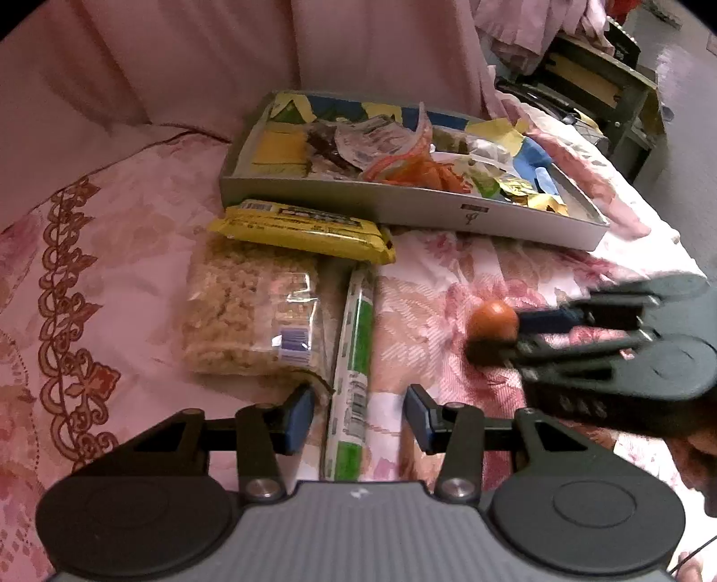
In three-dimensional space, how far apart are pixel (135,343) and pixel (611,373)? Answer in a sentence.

A string stretched from pixel (135,343) to pixel (611,373) would measure 21.5 cm.

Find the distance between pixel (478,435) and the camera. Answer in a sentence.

The picture puts pixel (478,435) at a depth of 8.1 cm.

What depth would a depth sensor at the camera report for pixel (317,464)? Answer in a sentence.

The camera sees pixel (317,464) at a depth of 13.7 cm.

